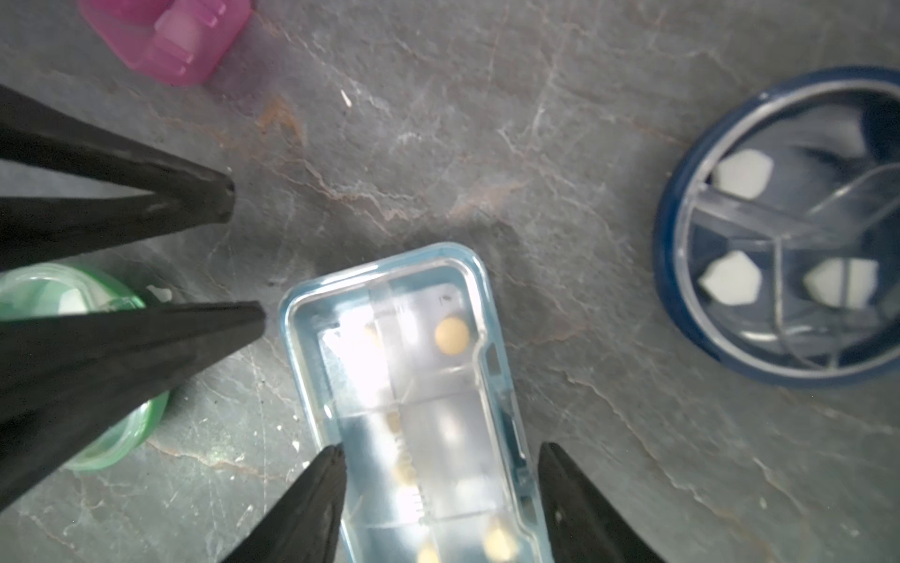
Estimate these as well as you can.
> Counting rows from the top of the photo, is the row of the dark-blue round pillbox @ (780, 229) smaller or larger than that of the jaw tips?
smaller
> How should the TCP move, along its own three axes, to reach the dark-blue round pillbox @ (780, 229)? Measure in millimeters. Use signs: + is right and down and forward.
(+95, -60, +23)
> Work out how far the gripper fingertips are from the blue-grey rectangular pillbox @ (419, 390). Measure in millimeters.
22
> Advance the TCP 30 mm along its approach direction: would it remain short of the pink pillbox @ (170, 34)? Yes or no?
yes
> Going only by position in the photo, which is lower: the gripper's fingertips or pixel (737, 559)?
pixel (737, 559)
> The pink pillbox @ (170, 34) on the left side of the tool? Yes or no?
yes
